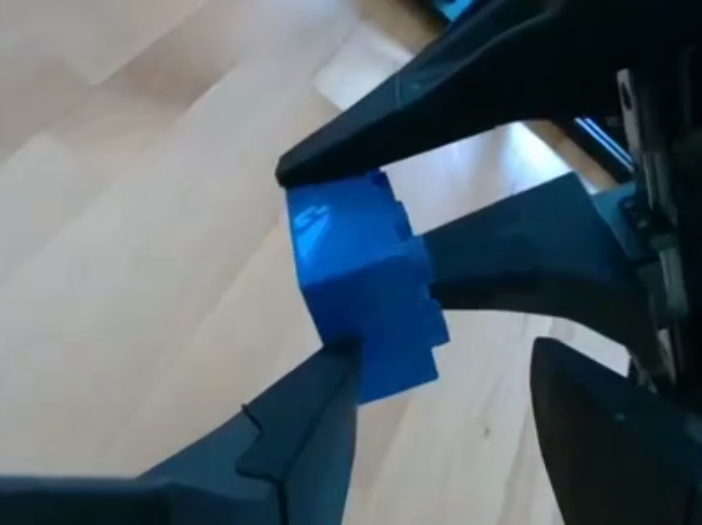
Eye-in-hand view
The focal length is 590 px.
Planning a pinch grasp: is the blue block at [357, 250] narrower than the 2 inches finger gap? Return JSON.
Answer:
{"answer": true}
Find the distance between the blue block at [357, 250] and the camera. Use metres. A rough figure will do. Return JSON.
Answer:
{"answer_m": 0.11}
